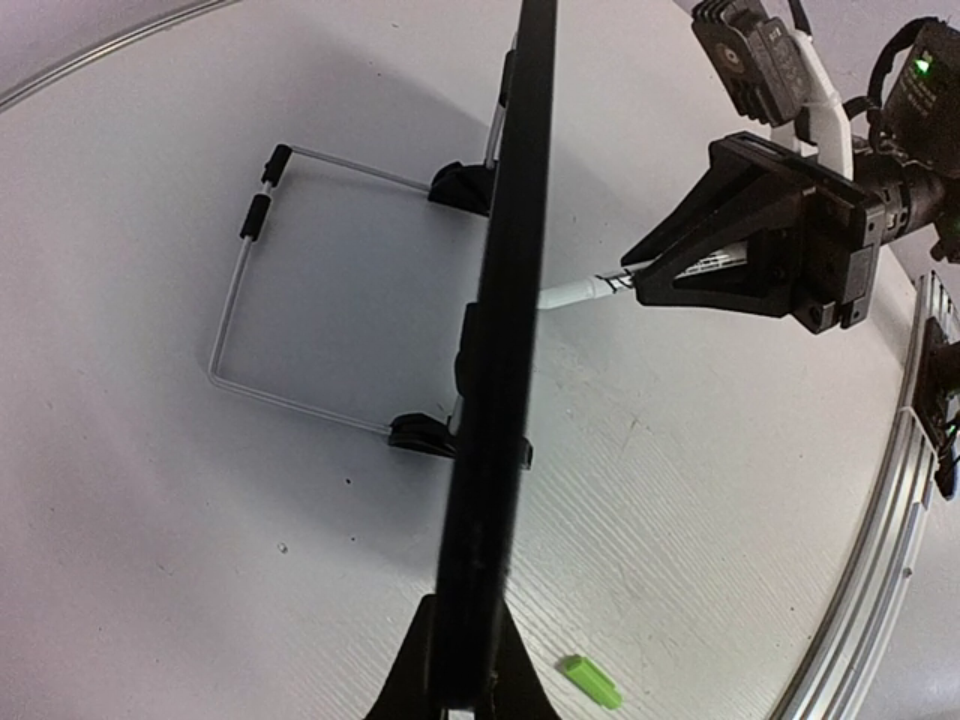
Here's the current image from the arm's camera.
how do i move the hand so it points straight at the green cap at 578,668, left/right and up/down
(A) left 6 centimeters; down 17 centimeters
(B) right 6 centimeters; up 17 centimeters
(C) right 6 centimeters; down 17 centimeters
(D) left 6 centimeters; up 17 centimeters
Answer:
C
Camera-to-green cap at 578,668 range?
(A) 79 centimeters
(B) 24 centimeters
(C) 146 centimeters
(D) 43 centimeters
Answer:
B
